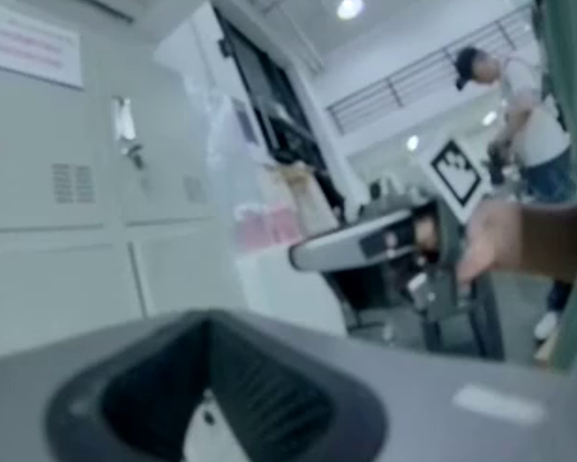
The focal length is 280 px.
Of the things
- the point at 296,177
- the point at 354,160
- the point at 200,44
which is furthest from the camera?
the point at 354,160

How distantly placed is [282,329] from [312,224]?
164.5 centimetres

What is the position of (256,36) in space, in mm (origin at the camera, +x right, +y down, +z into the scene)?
(-400, -3433, 4304)

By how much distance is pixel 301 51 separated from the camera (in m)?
5.620

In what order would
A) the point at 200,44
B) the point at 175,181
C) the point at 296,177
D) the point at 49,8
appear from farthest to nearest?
the point at 200,44, the point at 296,177, the point at 49,8, the point at 175,181

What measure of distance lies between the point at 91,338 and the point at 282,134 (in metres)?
4.178

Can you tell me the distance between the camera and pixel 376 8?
5058mm

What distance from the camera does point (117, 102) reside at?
445 mm

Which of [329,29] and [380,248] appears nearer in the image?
[380,248]

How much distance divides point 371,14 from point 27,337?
7.222 meters

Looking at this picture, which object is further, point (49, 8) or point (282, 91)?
point (282, 91)

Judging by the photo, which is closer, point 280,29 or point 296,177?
point 296,177

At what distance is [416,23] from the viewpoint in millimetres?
5428

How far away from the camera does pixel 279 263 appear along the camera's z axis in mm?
764

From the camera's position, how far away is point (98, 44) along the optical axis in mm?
422

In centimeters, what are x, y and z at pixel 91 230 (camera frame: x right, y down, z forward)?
(-28.6, 1.0, 35.4)

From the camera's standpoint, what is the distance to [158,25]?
1.222m

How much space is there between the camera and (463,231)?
240 millimetres

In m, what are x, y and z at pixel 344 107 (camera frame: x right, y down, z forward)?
(1.420, -2.793, 6.369)

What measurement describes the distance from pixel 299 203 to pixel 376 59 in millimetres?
5881

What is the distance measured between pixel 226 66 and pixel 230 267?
2.166 metres

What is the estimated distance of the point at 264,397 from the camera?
0.272 ft

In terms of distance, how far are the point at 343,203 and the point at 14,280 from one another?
1985 mm
